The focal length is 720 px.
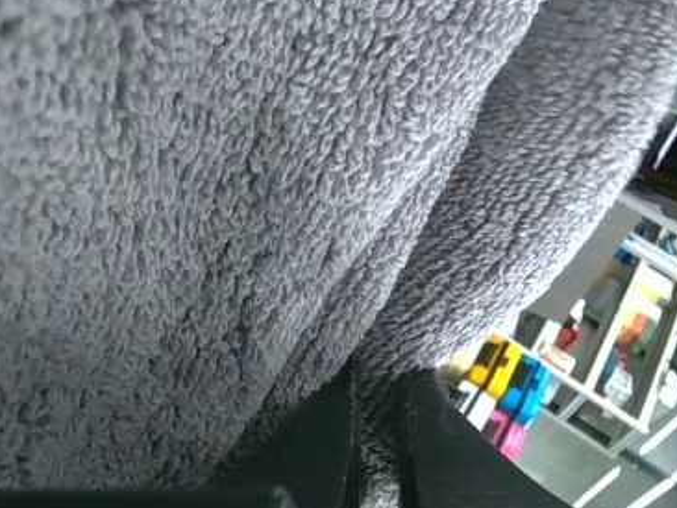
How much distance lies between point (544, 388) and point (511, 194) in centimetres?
481.0

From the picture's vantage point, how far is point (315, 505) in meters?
0.070

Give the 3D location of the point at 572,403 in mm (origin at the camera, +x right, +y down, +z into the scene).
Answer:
(1507, 965, 4542)

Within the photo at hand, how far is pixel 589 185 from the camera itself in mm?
124

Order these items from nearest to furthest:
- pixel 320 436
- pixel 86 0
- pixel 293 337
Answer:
pixel 86 0
pixel 320 436
pixel 293 337

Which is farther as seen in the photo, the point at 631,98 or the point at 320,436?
the point at 631,98

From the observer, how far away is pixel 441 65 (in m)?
0.099

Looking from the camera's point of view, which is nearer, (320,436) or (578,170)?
(320,436)

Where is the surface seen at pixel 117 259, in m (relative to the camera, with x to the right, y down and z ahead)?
(-0.028, 0.001, 0.094)

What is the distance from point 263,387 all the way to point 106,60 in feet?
0.200

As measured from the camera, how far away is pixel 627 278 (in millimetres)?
4735

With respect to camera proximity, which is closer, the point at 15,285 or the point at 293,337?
the point at 15,285

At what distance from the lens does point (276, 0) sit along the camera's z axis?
0.085 m

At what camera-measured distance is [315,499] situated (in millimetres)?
71

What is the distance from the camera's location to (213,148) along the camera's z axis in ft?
0.304

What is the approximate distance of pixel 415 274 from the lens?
0.411 ft

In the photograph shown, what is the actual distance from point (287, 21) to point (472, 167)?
0.045 meters

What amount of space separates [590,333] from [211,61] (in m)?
4.984

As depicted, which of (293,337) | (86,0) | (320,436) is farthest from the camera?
(293,337)

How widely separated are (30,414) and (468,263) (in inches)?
2.81

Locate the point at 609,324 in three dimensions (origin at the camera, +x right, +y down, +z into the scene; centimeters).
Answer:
(176.9, 45.9, 459.3)

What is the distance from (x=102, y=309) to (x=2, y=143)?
29 mm

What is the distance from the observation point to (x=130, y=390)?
10.7 centimetres
